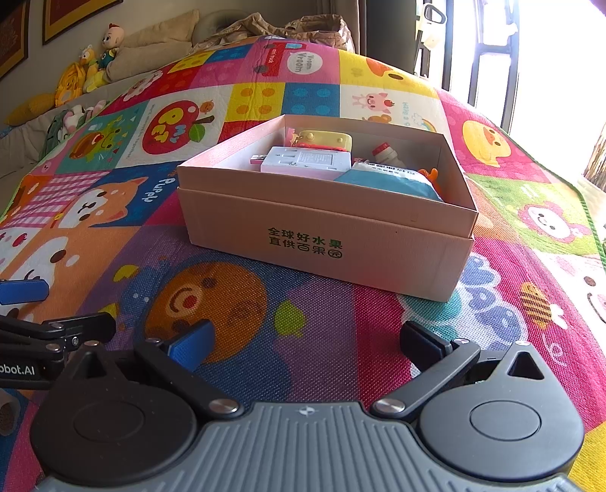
Quick one: the open cardboard box at 322,242 nearer the lens than the white power adapter at 307,163?
Yes
Quick one: the blue pouch at 390,182 nearer the lens than the yellow toy at 326,140?
Yes
Quick one: the spot at 380,85 nearer the lens than the small white bottle at 386,153?
No
Quick one: the spot at 127,277 nearer the lens than the spot at 417,133?
Yes
Quick one: the spot at 330,24 nearer the lens than the spot at 121,287?
No
Quick one: the spot at 156,62 nearer the lens than the spot at 515,212?
No
How far from the yellow toy at 326,140 is the small white bottle at 386,153 (cm)? Leave out the unit.
8
what is distance between the spot at 417,133 and the white power adapter at 307,163
Answer in cm. Leave out the unit.
15
